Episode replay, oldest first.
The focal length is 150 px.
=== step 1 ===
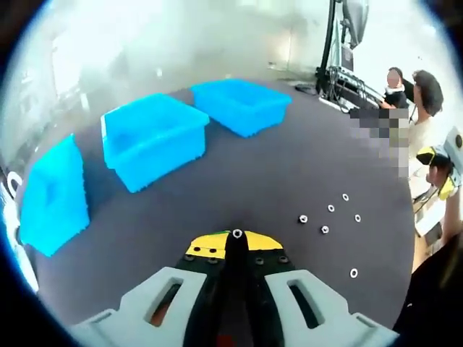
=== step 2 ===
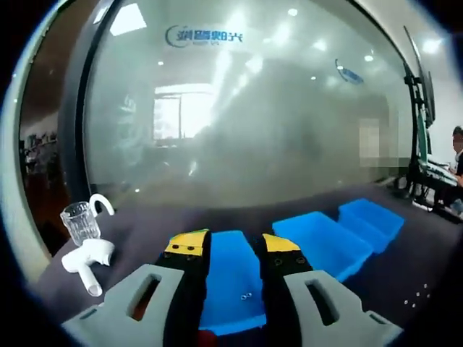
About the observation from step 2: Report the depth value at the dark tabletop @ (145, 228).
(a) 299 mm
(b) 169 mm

a

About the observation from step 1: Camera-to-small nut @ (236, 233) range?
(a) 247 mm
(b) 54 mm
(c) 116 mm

c

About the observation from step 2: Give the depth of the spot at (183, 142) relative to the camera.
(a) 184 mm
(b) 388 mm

b

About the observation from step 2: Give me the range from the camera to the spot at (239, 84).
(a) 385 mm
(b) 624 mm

a

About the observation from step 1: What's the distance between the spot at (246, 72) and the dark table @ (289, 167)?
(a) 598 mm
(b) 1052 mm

a

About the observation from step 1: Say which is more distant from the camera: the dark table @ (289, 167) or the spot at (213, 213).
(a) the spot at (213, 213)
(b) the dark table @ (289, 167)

b

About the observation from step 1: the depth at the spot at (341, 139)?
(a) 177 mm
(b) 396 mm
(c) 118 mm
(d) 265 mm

d

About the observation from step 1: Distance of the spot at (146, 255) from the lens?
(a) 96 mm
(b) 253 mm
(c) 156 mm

a

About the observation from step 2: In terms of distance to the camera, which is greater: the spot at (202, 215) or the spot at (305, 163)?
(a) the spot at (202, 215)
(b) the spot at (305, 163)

b

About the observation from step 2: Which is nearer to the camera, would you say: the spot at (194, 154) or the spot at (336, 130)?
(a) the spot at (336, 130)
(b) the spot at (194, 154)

b

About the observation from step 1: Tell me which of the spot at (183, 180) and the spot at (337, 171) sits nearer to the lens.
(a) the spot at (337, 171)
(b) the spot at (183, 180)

b

